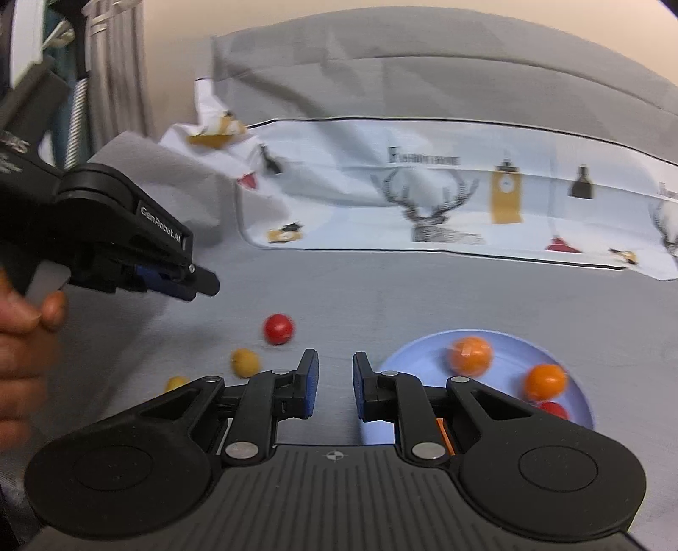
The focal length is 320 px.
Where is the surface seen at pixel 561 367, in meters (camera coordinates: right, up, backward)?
(0.207, -0.078, -0.232)

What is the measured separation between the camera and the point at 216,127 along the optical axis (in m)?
0.41

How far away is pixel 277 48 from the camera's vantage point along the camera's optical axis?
0.48 meters

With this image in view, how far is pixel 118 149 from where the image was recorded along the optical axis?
270 mm

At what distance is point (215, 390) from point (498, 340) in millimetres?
274

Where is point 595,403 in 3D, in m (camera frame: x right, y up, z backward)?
(0.249, -0.117, -0.213)

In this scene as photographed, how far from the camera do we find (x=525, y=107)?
16.92 inches

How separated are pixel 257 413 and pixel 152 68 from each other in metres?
1.05

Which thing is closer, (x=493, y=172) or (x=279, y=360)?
(x=279, y=360)

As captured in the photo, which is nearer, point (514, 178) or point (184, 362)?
point (184, 362)

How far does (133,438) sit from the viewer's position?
52mm

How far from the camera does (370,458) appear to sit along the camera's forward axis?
55 mm

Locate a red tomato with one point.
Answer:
(553, 409)

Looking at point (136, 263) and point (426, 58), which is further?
point (426, 58)

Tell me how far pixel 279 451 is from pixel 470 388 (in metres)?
0.06

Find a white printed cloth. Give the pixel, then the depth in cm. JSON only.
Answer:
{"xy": [466, 204], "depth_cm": 52.7}

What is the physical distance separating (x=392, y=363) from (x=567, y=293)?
28.9 cm

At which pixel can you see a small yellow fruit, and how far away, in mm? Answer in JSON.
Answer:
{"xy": [245, 363], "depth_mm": 272}

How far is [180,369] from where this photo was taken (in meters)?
0.28

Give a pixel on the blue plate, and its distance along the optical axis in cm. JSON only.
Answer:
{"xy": [585, 403], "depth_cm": 19.4}

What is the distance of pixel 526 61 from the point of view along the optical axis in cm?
39.2
